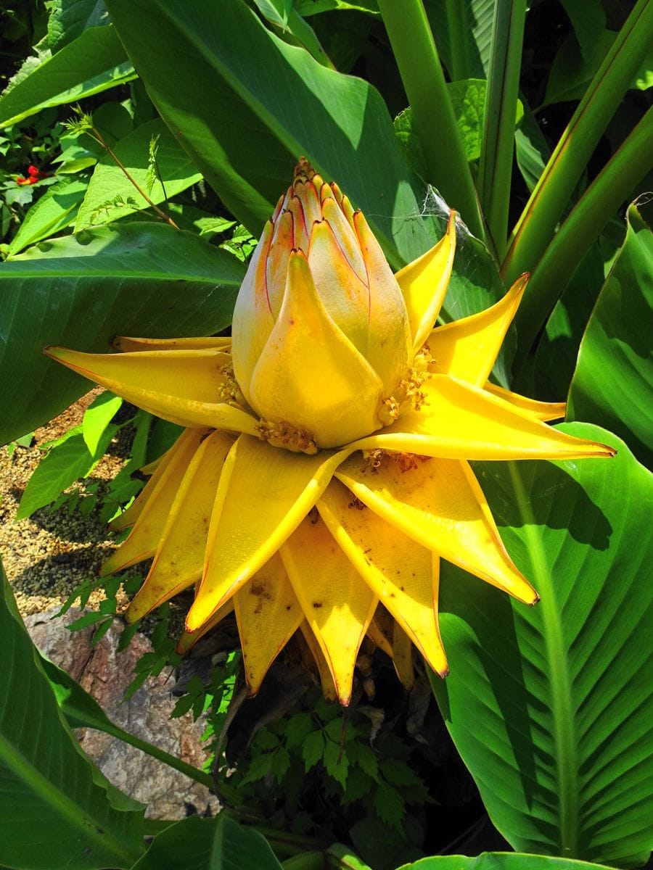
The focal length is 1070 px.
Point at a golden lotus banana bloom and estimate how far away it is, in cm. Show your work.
Pixel: (326, 447)
Endpoints: (252, 691), (360, 212)
Size in pixels = √((360 - 252)² + (691 - 212)²) = 491 px
True size ≈ 20.5 cm
Distance from the camera = focal length × true size / size in pixels = 1070 × 20.5 / 491 = 44.7 cm
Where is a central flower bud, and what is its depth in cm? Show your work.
Pixel: (318, 321)
Endpoints: (307, 162), (323, 446)
Size in pixels = √((323 - 307)² + (446 - 162)²) = 284 px
True size ≈ 11.8 cm
Distance from the camera = focal length × true size / size in pixels = 1070 × 11.8 / 284 = 44.5 cm
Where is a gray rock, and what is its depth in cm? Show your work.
Pixel: (130, 717)
Endpoints: (55, 607), (201, 814)
Size in pixels = √((201 - 55)² + (814 - 607)²) = 253 px
True size ≈ 20.6 cm
Distance from the camera = focal length × true size / size in pixels = 1070 × 20.6 / 253 = 87.1 cm
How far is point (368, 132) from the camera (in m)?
0.57
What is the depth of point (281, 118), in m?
0.56
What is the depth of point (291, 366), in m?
0.44
